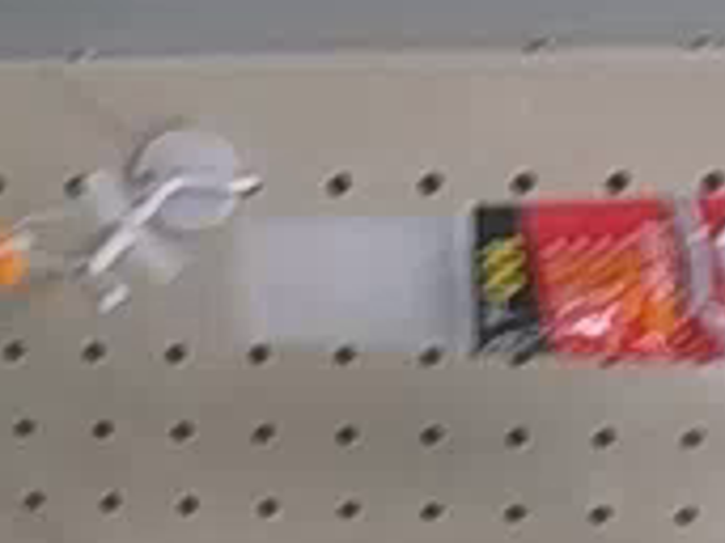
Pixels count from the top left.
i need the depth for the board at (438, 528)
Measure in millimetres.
Roughly 324 millimetres.

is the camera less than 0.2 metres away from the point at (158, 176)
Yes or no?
no

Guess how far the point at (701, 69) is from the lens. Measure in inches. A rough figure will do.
About 11 inches.

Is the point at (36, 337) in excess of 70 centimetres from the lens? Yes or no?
no

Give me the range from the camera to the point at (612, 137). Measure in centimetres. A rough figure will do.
Around 28 centimetres.

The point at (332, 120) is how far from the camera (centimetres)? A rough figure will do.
Depth: 29 centimetres.

